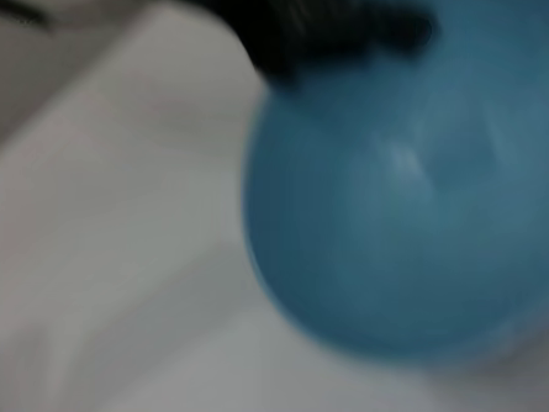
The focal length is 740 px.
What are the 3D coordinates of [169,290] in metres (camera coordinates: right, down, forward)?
(-0.065, 0.053, 0.468)

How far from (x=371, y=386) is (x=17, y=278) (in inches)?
12.29

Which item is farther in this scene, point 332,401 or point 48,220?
point 48,220

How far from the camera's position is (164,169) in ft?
1.81

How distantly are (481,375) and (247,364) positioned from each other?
132 millimetres

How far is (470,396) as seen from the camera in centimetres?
32.6

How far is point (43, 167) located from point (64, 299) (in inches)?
6.52

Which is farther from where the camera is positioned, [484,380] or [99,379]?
[99,379]

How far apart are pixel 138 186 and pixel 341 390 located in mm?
254

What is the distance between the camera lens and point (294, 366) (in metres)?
0.39

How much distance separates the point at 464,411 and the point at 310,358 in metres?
0.09

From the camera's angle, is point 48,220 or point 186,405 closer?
point 186,405

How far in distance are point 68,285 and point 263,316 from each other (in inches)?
6.81

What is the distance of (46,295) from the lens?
1.740 ft

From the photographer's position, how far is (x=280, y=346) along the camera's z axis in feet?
1.31

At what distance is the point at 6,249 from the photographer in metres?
0.59

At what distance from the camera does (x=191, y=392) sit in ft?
1.36

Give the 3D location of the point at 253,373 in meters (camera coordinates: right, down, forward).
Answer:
(-0.011, 0.089, 0.398)

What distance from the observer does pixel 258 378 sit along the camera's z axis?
395mm

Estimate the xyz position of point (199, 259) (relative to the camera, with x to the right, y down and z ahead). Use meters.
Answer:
(-0.047, 0.034, 0.471)

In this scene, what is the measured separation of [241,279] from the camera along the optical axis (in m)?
0.44
